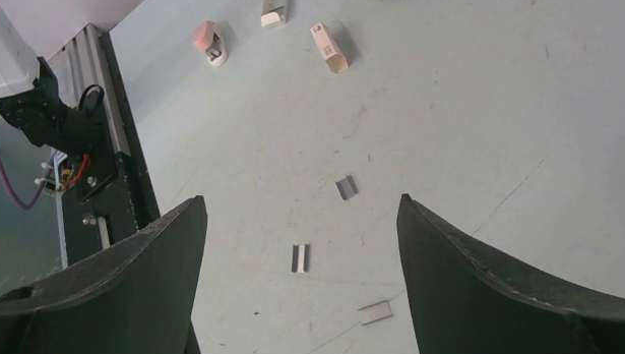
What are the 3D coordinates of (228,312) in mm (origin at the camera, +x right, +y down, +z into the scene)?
(-83, 133, 433)

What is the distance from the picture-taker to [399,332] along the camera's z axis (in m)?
0.352

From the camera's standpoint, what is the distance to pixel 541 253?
1.073 ft

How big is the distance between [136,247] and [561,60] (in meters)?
0.393

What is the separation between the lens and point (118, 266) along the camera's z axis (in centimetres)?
8.8

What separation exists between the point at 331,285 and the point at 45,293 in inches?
13.24

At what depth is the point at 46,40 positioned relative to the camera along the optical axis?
819 mm

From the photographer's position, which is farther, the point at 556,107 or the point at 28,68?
the point at 28,68

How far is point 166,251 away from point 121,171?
1.749 feet

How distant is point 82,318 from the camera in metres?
0.066

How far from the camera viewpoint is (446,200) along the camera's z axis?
1.229 feet

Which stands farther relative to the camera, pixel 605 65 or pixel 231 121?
pixel 231 121

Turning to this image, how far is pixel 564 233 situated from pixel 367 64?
252 millimetres

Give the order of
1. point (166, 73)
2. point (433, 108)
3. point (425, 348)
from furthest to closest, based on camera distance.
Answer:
point (166, 73)
point (433, 108)
point (425, 348)

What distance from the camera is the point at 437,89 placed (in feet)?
1.378

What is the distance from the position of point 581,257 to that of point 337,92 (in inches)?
10.77

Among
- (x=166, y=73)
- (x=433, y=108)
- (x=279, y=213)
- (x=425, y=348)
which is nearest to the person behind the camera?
(x=425, y=348)

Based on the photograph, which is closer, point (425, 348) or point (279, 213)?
point (425, 348)

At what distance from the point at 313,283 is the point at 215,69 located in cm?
33.3

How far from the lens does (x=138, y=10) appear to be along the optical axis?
29.75 inches

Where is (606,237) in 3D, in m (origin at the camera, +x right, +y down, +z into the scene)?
(0.207, 0.043, 0.312)

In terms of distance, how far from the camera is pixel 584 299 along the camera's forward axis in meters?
0.070

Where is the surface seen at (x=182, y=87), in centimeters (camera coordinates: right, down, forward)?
(-18.3, -12.5, 60.7)
